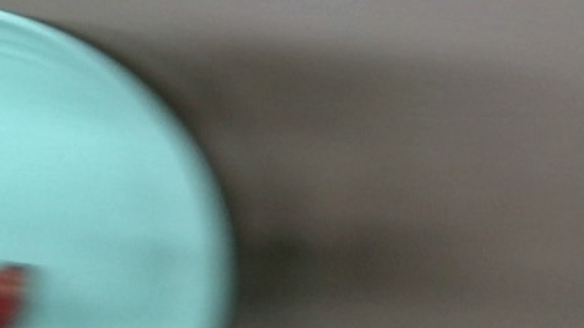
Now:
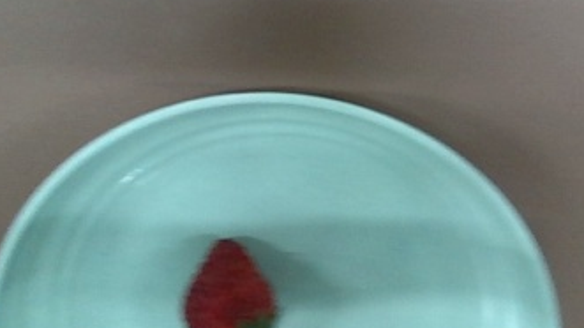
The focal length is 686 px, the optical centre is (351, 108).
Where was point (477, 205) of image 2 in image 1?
[155, 133]
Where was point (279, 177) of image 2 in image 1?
out of view
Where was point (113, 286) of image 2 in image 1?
out of view
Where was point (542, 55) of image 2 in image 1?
[231, 7]
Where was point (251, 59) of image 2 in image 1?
out of view
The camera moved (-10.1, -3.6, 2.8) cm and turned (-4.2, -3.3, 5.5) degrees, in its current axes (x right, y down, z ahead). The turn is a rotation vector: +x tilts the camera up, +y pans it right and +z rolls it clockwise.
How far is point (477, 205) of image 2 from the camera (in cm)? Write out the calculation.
In image 1: (155, 133)
Lens distortion: small
Corrected for the turn = (155, 133) rotated by (4.2, 3.3, -5.5) degrees = (198, 99)
Disparity in x = 198 - 477 = -279 px
Pixels from centre = 198 - 351 = -153 px
Depth = (focal length * move right - pixels from centre * move ahead) / disparity = (686 * (-10.1) - (-153) * 2.8) / (-279) = (-6928.6 - (-428.4)) / (-279) = -6500.2 / (-279) = 23.3 cm
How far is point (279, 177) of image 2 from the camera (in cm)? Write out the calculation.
In image 1: out of view, so can't triangulate
Estimated depth ≈ 23.8 cm
